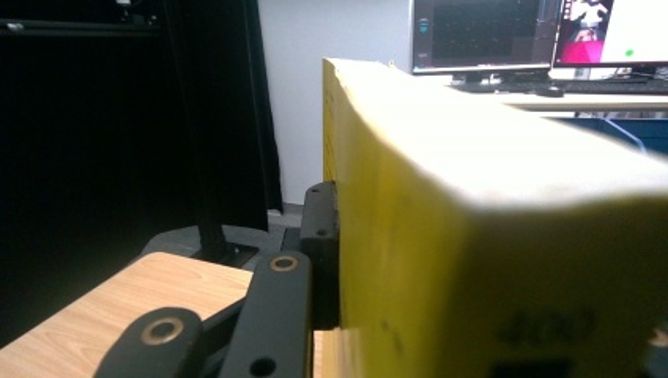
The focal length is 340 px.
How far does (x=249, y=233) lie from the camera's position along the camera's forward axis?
196.0cm

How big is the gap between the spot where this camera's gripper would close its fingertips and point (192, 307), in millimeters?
464

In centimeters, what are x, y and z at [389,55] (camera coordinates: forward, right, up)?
(160.4, 26.5, 62.2)

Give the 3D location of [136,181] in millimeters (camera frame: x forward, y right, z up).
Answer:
(1438, -832, 28)

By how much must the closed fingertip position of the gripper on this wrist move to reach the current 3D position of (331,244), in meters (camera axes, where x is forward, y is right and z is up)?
(-0.023, -0.009, -0.008)

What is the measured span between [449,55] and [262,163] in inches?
38.81

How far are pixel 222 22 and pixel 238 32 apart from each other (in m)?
0.072

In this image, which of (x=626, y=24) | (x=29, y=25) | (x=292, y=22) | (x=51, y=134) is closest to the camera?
(x=29, y=25)

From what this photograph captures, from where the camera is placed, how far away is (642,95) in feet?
4.232

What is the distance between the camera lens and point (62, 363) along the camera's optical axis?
417 millimetres

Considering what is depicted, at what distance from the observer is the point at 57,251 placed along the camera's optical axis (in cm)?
116.2

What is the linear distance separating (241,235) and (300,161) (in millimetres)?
535

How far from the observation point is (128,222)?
1428mm

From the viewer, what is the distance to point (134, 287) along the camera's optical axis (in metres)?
0.546

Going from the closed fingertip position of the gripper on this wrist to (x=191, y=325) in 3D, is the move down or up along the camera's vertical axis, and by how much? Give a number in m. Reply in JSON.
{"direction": "down", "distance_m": 0.019}

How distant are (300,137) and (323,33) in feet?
1.818

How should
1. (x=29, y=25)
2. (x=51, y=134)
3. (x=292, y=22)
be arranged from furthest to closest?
1. (x=292, y=22)
2. (x=51, y=134)
3. (x=29, y=25)

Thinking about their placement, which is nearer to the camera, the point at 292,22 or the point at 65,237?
the point at 65,237

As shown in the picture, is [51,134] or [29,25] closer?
[29,25]

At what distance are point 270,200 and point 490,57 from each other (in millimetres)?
1399

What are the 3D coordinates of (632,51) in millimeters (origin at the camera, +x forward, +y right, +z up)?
(1395, 1226, 563)

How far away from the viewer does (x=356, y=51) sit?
1650 mm

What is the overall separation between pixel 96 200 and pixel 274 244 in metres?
0.832

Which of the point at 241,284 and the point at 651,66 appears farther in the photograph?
the point at 651,66

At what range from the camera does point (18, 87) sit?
99.5 cm

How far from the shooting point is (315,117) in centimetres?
184.5

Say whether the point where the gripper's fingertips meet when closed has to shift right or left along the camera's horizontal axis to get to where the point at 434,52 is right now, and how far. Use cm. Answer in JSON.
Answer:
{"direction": "right", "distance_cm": 45.6}
